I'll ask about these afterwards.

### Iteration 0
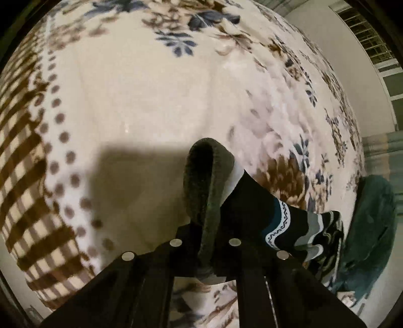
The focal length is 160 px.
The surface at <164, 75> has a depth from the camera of 13.5cm.
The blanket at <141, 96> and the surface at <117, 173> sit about 7.4cm from each other.

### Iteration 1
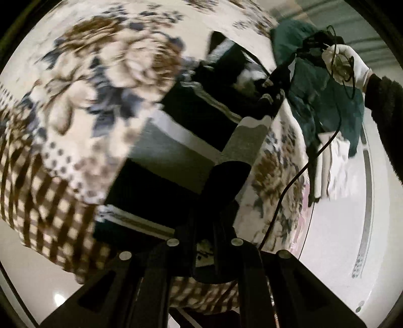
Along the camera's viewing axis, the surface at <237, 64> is 34.4cm out.
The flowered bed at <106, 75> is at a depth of 18.5cm.
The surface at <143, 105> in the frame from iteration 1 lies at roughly 22.4cm from the camera.

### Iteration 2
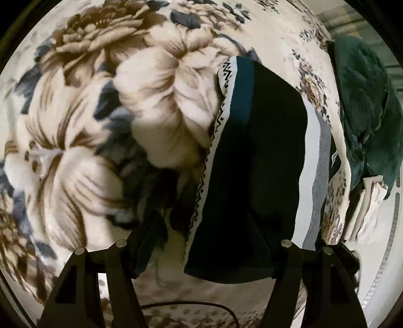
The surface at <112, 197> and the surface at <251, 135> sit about 12.3cm from each other.
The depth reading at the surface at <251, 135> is 11.7cm.
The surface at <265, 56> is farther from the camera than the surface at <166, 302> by 5.3cm.
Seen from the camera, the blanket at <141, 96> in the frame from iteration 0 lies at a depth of 12.4cm.
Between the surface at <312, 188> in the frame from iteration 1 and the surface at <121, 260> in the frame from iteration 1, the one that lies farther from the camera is the surface at <312, 188> in the frame from iteration 1.
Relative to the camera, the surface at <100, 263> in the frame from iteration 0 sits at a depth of 9.6cm.
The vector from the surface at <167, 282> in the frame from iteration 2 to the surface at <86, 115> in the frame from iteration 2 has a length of 17.6cm.
